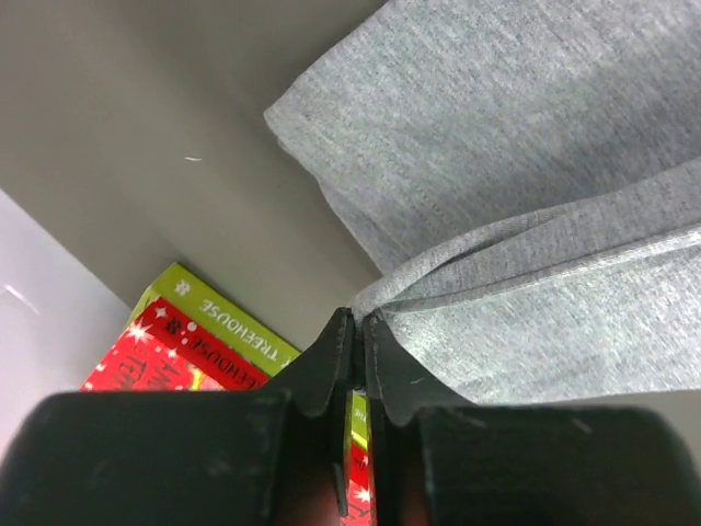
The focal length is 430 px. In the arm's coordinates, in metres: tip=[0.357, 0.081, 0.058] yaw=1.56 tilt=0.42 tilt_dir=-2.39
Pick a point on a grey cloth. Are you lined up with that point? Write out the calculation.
Grey cloth: at (502, 147)
Where the gripper would land: (383, 268)
Error right in the image ≈ 0.038 m
Error up in the image ≈ 0.051 m
Image right, in the arm's axes = (cos(yaw), sin(yaw)) = (cos(1.56), sin(1.56)) = (0.011, 1.000)
Image up, in the arm's axes = (-sin(yaw), cos(yaw)) = (-1.000, 0.011)
Move = error right × image right + error up × image up = 0.038 × (0.011, 1.000) + 0.051 × (-1.000, 0.011) = (-0.051, 0.039) m
Goal = tip + move = (0.357, 0.081) + (-0.051, 0.039) = (0.306, 0.120) m
Distance to move = √((-0.051)² + 0.039²) = 0.064 m
Lined up (within 0.02 m)? 0.064 ≥ 0.02, so no
